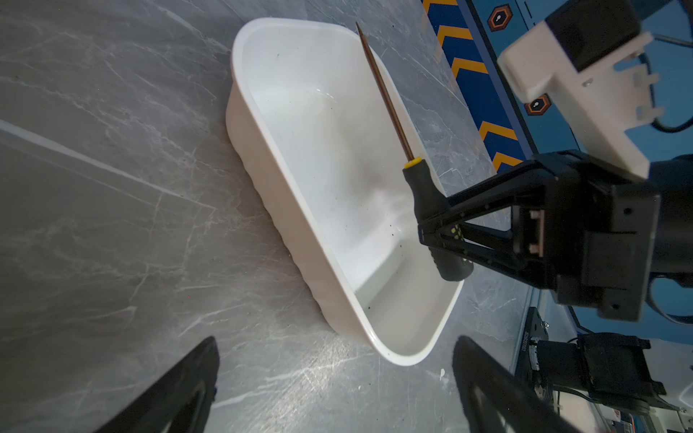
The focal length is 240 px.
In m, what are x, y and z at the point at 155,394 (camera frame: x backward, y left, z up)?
(-0.065, 0.050, -0.046)

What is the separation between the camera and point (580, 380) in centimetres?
36.1

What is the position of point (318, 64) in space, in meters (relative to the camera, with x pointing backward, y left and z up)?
(-0.231, 0.021, 0.132)

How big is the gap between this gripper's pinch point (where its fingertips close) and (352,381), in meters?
0.14

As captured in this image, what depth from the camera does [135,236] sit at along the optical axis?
0.463 feet

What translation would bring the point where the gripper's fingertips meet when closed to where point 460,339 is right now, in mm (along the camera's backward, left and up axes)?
(0, -47, 5)

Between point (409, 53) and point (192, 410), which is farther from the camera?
point (409, 53)

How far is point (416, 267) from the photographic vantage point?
27.5cm

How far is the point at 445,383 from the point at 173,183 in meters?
0.33

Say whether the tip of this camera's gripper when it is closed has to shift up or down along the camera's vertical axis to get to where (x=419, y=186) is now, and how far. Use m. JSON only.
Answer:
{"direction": "up", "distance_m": 0.070}

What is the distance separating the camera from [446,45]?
631 mm

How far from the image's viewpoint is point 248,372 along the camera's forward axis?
0.16m

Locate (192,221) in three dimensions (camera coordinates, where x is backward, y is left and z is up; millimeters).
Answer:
(-161, 99, -5)

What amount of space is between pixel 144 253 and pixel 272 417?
128 mm

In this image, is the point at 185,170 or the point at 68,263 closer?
the point at 68,263

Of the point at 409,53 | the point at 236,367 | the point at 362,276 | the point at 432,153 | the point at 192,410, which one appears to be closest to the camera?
the point at 192,410

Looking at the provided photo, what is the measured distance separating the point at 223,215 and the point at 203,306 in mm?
57

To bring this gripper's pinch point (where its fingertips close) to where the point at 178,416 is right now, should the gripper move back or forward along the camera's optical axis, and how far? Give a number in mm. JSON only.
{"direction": "back", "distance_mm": 24}

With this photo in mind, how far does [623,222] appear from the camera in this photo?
0.11 metres

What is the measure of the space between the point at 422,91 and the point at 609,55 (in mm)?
337

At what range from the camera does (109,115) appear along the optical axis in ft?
0.48

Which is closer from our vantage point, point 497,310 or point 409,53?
point 497,310

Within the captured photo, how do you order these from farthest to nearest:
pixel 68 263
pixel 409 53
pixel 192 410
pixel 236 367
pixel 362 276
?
pixel 409 53 > pixel 362 276 > pixel 236 367 > pixel 68 263 > pixel 192 410

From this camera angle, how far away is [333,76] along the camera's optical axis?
251 millimetres

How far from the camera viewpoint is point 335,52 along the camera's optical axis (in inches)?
8.92

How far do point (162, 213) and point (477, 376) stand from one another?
18.0cm

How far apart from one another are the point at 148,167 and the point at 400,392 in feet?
0.90
